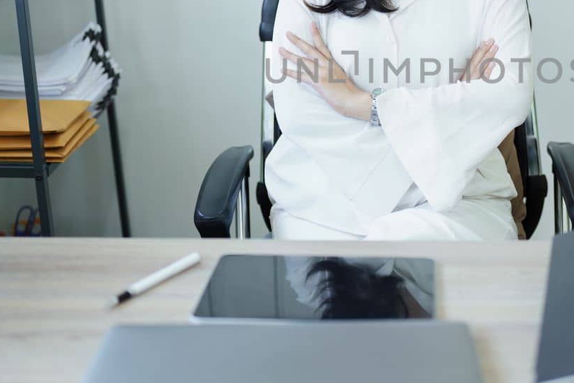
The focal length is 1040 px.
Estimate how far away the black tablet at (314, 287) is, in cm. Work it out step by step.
Opposite edges: (205, 285), (437, 290)
Actual span across the line of sight: about 22.4 cm
Apparent span = sqrt((437 - 205)^2 + (290 - 285)^2) = 232 px
Distance = focal length * actual span / apparent span = 1040 * 22.4 / 232 = 100.4 cm
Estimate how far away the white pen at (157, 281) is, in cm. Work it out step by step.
Opposite edges: (115, 300), (200, 255)
Actual span across the line of sight: about 9.5 cm
Apparent span = sqrt((200 - 115)^2 + (300 - 255)^2) = 96 px
Distance = focal length * actual span / apparent span = 1040 * 9.5 / 96 = 102.9 cm
